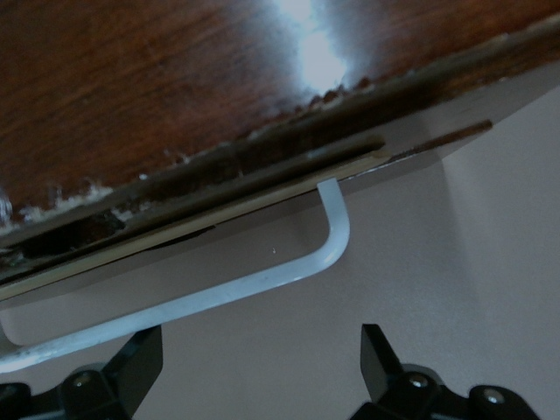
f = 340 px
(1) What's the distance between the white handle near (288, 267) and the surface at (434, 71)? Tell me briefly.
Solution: Around 3.0 inches.
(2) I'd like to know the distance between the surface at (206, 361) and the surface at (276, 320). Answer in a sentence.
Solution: It's about 2.8 inches.
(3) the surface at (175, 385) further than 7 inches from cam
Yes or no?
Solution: Yes
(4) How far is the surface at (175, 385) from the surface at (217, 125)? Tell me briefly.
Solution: 11.2 inches
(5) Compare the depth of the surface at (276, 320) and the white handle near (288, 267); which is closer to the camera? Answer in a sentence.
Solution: The white handle near (288, 267) is closest.
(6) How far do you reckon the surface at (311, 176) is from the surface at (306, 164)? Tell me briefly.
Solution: Around 0.5 inches.
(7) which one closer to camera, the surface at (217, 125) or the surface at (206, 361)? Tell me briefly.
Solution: The surface at (217, 125), I think.
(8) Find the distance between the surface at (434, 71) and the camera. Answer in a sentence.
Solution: The depth is 2.7 inches.
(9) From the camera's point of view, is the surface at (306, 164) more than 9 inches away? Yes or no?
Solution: No
